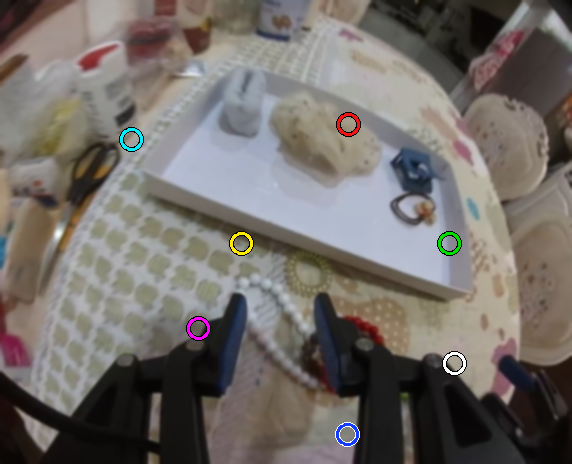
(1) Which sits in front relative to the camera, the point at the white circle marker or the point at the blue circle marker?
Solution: The point at the blue circle marker
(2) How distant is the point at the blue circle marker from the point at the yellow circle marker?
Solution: 19.5 cm
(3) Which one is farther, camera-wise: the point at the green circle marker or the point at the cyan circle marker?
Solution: The point at the green circle marker
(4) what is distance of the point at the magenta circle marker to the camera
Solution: 15.6 cm
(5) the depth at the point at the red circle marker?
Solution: 24.6 cm
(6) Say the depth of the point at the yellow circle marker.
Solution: 19.1 cm
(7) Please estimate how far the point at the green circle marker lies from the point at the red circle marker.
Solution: 19.4 cm
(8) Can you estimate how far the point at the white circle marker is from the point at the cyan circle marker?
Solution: 45.0 cm
